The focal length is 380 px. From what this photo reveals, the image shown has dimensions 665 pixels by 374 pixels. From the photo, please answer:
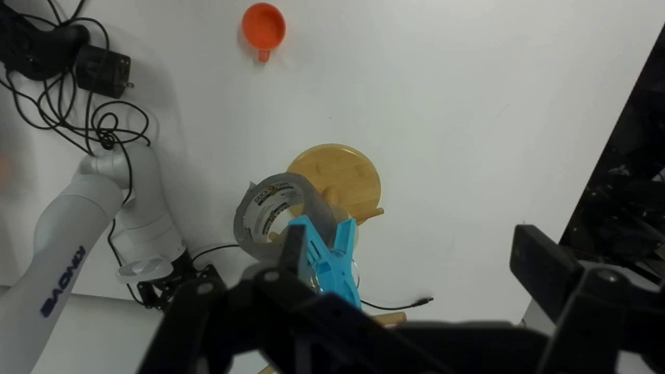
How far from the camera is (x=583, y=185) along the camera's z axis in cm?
62.6

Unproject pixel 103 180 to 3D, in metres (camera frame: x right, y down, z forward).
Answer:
(-0.331, -0.010, 0.548)

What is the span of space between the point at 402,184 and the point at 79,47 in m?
0.53

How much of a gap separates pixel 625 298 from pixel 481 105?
1.691 ft

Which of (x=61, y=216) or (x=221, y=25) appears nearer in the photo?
(x=61, y=216)

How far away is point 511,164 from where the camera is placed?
614 millimetres

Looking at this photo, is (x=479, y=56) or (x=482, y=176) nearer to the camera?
(x=479, y=56)

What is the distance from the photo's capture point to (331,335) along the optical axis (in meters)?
0.08

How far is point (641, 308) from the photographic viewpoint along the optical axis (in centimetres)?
11.0

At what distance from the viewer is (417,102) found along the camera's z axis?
0.58 meters

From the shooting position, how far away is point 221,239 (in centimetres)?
70.4

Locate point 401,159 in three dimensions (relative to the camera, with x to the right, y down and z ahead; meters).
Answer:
(0.110, -0.045, 0.618)

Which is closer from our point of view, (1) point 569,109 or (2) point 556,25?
(2) point 556,25

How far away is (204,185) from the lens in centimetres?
65.7

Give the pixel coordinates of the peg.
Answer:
(336, 272)

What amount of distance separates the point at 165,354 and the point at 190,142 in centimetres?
58.4

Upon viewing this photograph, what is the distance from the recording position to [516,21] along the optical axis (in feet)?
1.71

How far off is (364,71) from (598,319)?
512 mm
